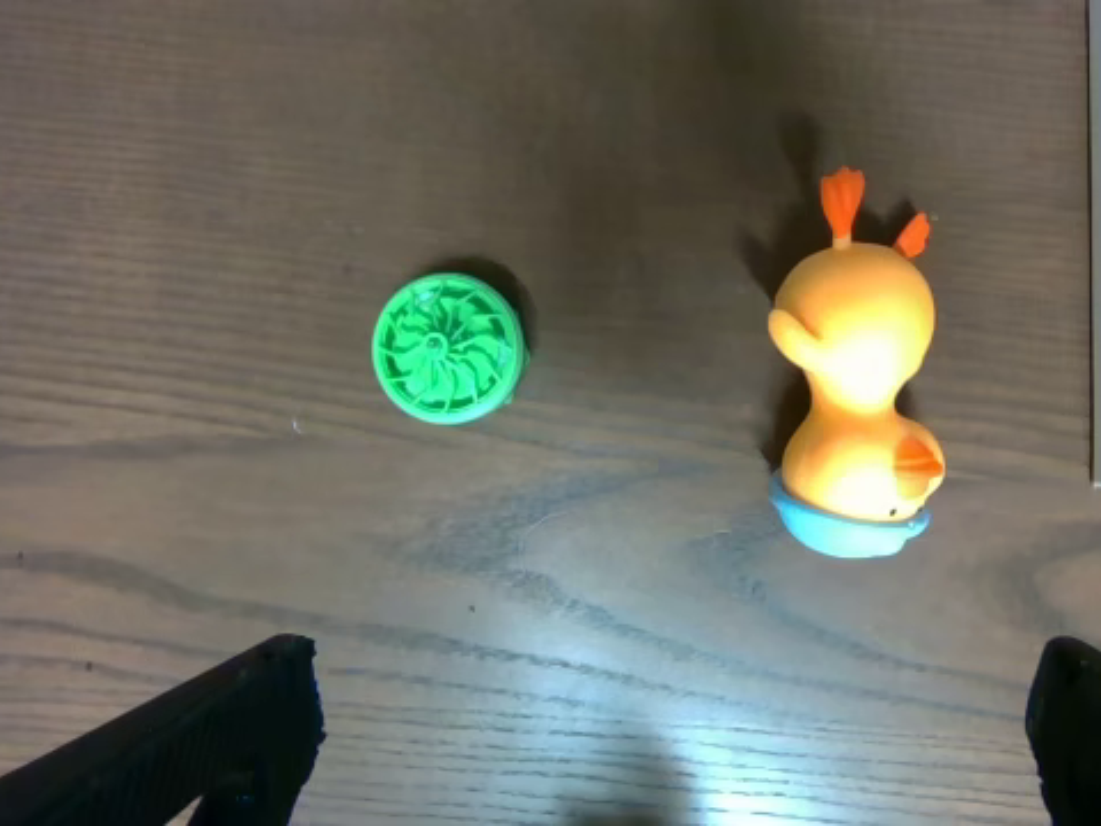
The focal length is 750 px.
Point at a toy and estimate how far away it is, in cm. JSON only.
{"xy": [854, 482], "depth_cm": 23.2}
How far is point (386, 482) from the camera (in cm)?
28.1
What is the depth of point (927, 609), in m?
0.282
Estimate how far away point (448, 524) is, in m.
0.281
